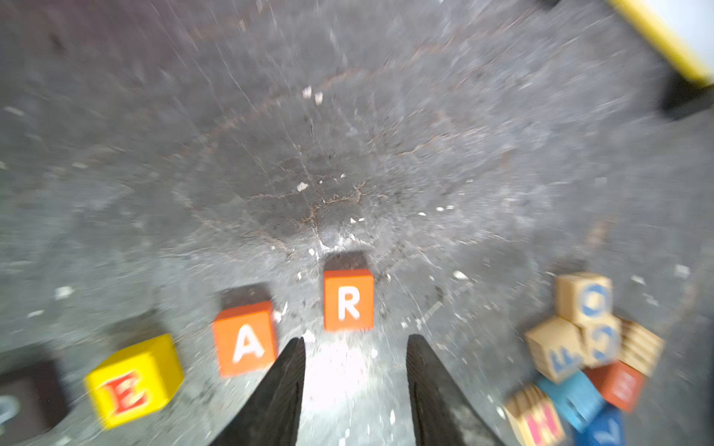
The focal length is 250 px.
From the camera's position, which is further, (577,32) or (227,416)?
(577,32)

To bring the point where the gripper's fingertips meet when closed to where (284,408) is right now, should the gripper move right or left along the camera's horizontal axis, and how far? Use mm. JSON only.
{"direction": "left", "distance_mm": 21}

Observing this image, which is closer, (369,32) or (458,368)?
(369,32)

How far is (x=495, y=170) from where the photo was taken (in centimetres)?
17.7

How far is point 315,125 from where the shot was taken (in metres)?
0.15

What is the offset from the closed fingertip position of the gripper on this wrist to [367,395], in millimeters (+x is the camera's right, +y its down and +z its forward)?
(7, 65, 72)

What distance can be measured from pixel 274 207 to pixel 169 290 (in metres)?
0.07

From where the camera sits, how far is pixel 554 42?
18.1cm

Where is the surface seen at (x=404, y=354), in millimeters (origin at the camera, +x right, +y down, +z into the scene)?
(33, 91, 171)

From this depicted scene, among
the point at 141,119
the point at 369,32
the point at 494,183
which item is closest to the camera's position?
the point at 141,119

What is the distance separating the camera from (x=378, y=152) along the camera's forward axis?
0.16 metres

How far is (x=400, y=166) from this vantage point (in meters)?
0.17

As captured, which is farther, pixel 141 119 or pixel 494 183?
pixel 494 183

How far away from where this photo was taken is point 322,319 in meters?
0.16

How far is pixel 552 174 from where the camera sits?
0.19 meters

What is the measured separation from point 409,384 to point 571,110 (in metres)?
0.21

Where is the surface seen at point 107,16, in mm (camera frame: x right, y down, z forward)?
(-133, -98, 132)

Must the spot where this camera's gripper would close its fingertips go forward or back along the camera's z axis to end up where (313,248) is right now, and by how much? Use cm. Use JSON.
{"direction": "forward", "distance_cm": 6.2}

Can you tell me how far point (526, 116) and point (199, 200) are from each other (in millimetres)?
224

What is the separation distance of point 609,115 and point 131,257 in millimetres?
340

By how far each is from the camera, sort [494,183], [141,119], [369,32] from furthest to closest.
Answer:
[494,183]
[369,32]
[141,119]

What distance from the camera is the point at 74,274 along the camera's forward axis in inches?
5.32

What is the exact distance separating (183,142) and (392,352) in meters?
0.18

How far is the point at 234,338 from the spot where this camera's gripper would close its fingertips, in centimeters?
8.1

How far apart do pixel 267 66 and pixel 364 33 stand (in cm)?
6.3

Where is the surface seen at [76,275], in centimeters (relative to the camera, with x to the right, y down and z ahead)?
(-15.2, 3.2, 13.5)

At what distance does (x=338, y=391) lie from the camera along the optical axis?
164mm
